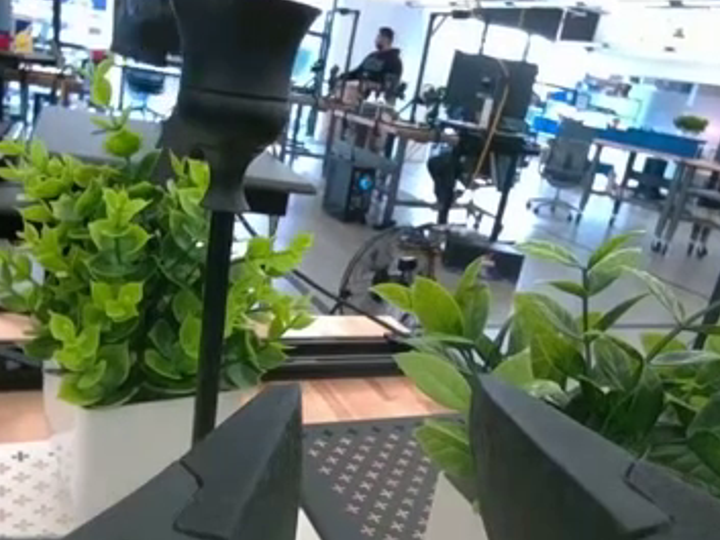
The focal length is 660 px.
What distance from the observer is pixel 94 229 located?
8.52 inches

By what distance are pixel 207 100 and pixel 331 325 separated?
0.758 meters

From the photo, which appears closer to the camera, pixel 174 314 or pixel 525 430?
pixel 525 430

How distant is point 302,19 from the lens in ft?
0.454

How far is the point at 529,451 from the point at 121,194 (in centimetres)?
16.5

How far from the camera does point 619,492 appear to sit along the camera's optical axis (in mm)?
69

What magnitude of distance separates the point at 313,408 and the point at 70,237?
0.482 m

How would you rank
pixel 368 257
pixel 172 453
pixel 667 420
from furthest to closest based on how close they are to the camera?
pixel 368 257
pixel 172 453
pixel 667 420

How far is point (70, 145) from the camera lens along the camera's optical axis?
103.3 cm

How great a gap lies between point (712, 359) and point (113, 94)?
0.229m

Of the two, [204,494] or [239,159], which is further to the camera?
[239,159]

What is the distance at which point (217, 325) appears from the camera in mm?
157

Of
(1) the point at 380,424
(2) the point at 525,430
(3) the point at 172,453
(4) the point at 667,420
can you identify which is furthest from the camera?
(1) the point at 380,424

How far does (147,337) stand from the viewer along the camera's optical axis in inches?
9.11

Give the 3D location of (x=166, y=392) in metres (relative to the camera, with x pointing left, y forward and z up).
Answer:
(0.072, 0.239, -0.045)

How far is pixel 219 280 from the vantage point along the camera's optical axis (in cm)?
15.3

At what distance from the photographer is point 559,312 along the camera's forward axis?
0.231 m

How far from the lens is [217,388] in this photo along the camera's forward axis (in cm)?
16.3

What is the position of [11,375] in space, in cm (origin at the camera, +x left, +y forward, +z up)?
(32.2, 59.1, -9.8)

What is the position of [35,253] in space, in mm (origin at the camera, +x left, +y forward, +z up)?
(118, 235, 6)

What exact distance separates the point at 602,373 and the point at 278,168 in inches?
42.10

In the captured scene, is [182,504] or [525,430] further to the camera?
[525,430]

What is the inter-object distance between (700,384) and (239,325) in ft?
0.501
